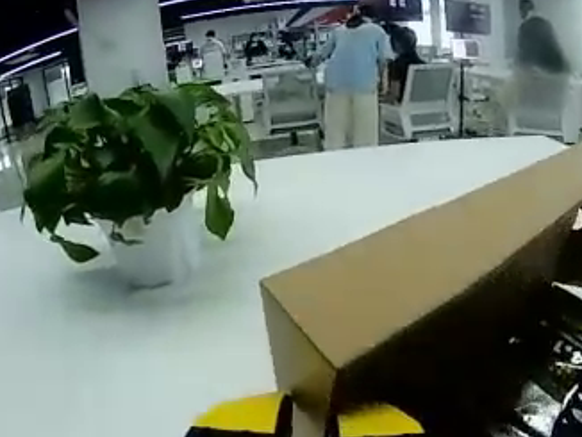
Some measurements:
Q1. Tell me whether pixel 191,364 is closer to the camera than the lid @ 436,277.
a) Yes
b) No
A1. b

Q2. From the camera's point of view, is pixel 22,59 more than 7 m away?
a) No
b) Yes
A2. a

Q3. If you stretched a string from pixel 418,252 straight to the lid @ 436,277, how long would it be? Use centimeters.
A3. 1.3 cm

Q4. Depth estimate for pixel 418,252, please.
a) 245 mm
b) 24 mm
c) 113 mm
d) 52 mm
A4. c

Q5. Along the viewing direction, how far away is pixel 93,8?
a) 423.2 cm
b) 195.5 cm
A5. a

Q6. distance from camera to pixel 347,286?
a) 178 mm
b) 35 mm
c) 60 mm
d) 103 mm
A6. d

